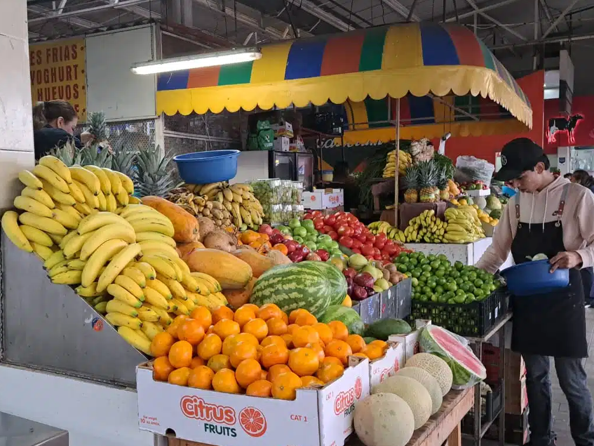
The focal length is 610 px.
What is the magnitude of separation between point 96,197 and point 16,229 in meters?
0.36

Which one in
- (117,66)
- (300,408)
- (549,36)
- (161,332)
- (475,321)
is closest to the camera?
(300,408)

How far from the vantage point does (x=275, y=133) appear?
8.84 metres

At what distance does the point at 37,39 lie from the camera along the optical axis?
851 cm

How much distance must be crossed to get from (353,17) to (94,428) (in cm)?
1290

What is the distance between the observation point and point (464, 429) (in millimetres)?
4071

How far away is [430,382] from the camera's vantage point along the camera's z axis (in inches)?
85.7

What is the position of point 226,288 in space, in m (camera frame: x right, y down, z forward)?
(-0.33, 0.31, 2.81)

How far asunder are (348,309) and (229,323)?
30.3 inches

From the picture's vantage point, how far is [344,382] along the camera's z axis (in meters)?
1.91

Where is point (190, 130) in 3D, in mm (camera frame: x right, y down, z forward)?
(-1505, -1306, 8513)

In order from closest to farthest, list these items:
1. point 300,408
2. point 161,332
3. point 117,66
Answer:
point 300,408 → point 161,332 → point 117,66

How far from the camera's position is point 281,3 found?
12.3 m

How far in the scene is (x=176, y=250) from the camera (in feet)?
8.78

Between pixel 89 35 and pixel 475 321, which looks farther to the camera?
pixel 89 35

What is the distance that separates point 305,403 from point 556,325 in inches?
98.0

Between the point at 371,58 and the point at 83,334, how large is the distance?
484 cm

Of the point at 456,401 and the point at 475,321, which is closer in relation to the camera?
the point at 456,401

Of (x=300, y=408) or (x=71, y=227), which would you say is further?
(x=71, y=227)

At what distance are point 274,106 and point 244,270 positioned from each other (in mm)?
4284

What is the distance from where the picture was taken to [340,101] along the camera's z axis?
6.40 meters

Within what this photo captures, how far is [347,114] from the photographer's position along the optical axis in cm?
1185

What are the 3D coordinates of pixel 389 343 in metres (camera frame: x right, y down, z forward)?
(0.36, 0.47, 2.39)
